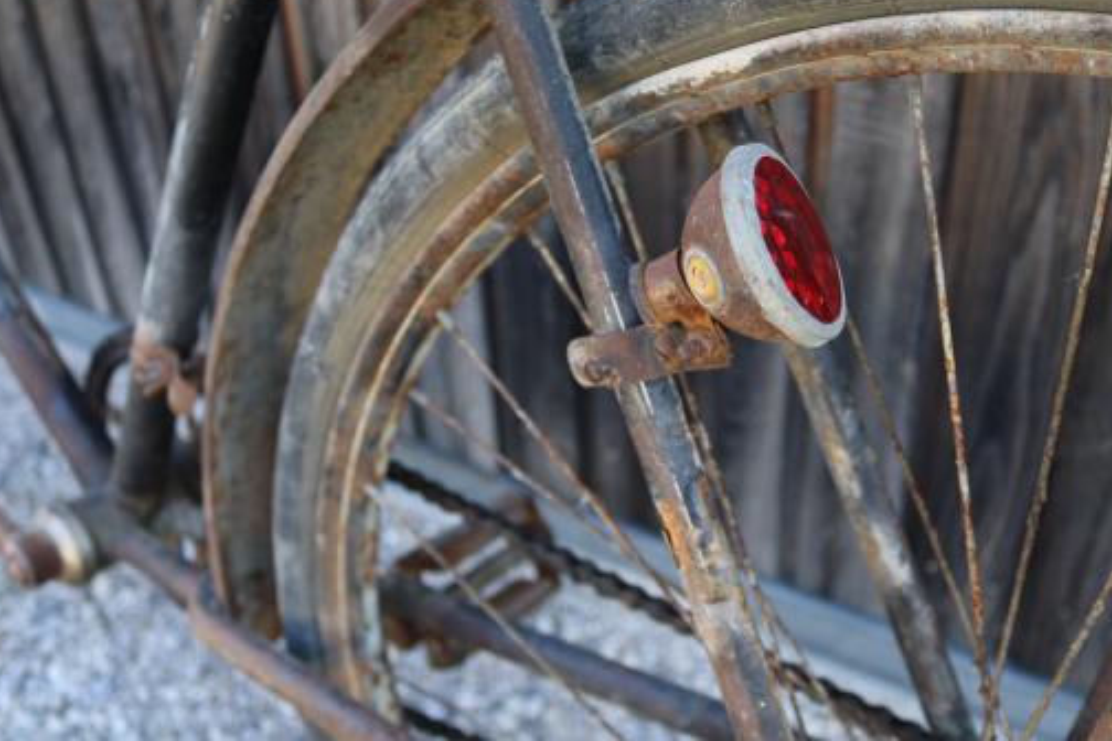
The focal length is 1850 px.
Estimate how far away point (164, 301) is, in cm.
85.0
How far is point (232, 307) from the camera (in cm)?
79.4
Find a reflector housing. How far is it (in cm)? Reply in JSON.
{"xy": [797, 239], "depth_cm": 57.8}
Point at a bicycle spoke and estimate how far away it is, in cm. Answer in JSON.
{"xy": [1064, 378], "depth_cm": 61.8}
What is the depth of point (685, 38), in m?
0.626
